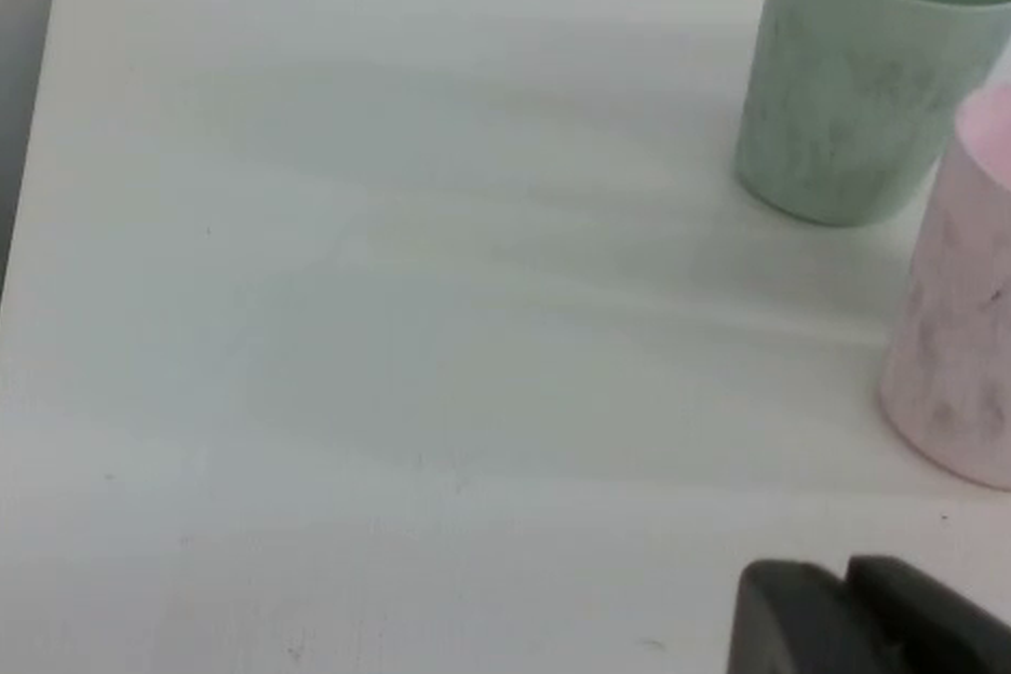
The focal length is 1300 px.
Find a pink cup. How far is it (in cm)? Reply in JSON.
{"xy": [964, 320], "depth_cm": 31.9}
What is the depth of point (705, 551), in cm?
31.8
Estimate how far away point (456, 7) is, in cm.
53.9
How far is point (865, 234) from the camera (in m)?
0.43
